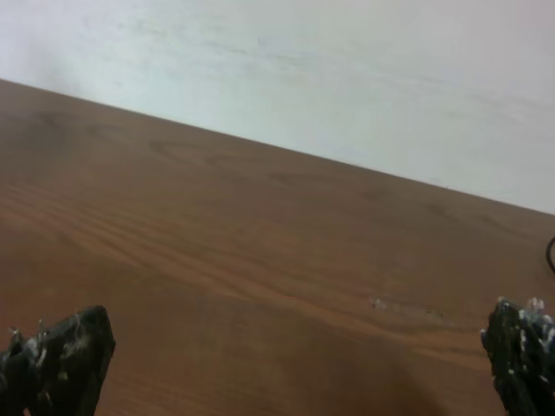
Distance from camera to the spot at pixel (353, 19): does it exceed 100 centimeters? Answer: No
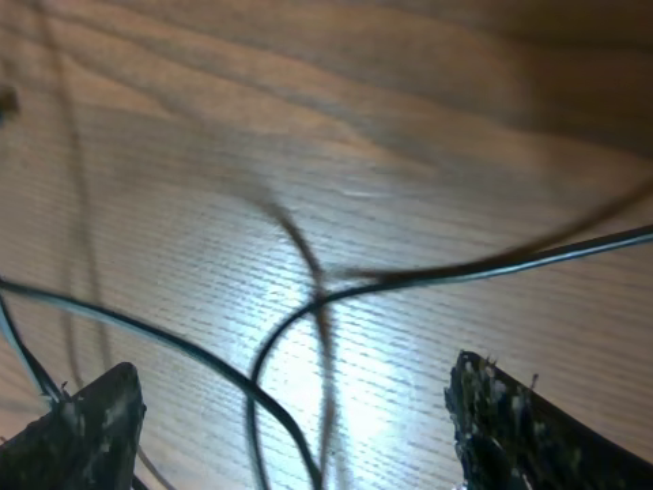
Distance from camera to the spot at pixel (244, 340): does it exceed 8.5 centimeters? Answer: Yes
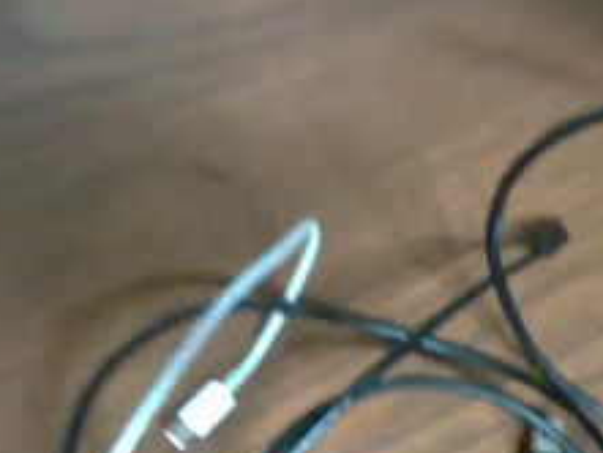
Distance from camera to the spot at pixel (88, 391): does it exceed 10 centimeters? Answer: Yes
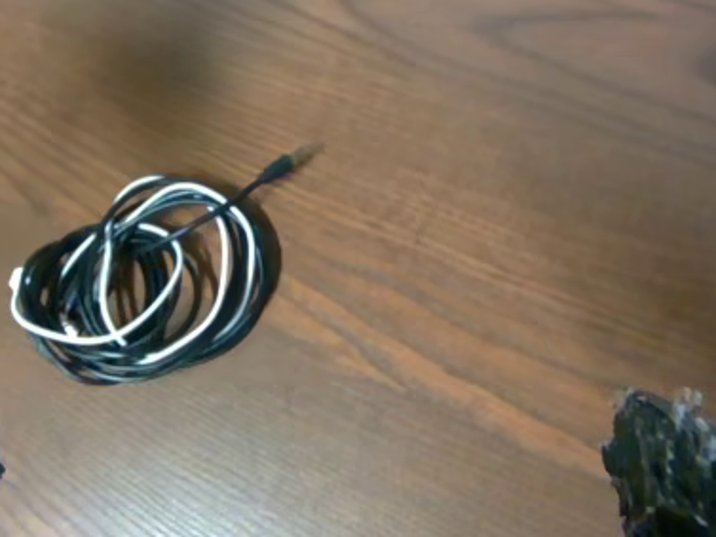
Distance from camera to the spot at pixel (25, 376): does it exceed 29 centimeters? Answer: Yes
